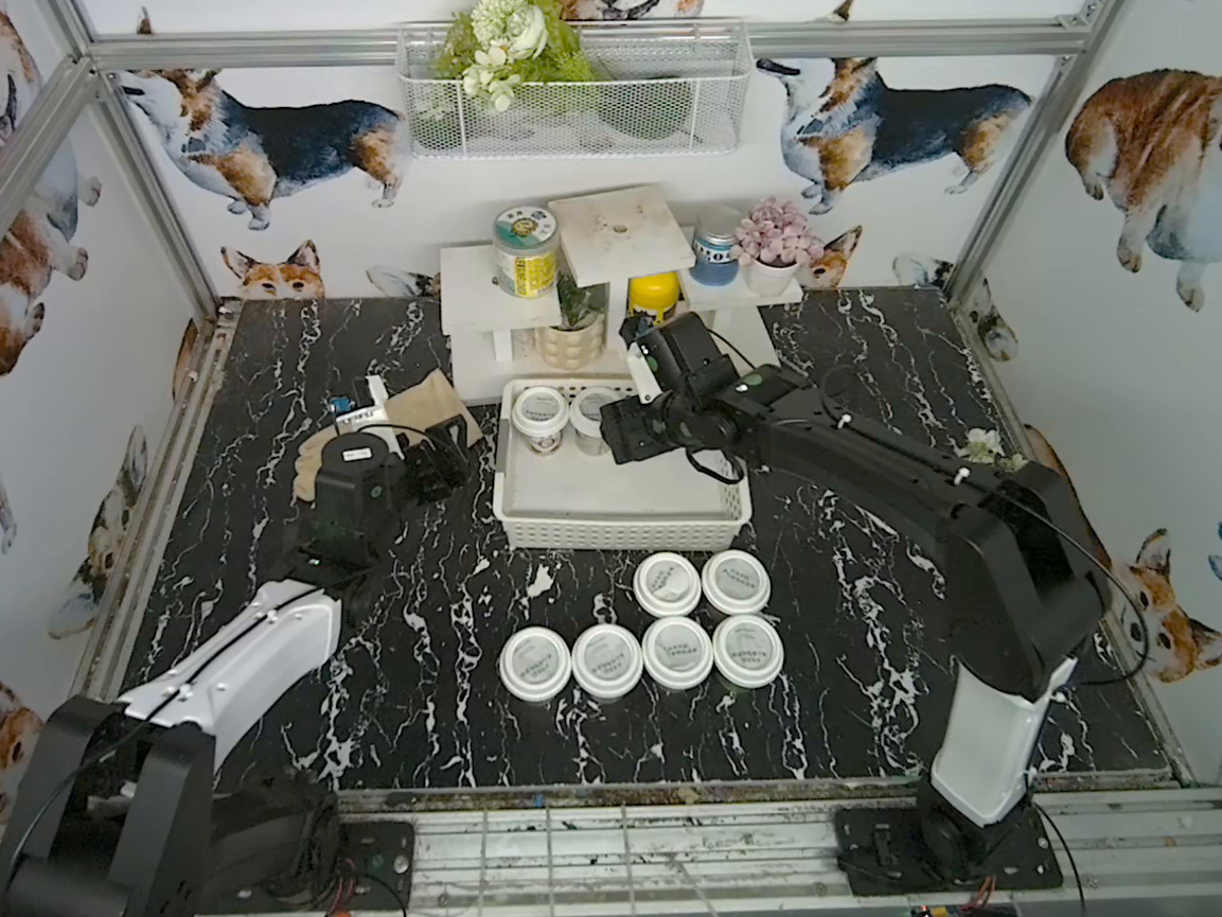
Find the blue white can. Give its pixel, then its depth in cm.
(716, 230), 97.7 cm
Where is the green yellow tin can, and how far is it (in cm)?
(526, 236), 96.6 cm
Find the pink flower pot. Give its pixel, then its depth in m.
(775, 241), 0.938 m
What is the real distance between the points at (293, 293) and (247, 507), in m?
0.39
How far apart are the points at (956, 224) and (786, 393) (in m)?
0.71
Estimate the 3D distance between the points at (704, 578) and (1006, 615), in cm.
40.5
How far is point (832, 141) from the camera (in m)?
1.08
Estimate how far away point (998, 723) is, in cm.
56.9
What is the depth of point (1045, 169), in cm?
106.5
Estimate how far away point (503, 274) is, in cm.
100.4
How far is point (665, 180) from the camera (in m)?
1.12
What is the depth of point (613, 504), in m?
1.00
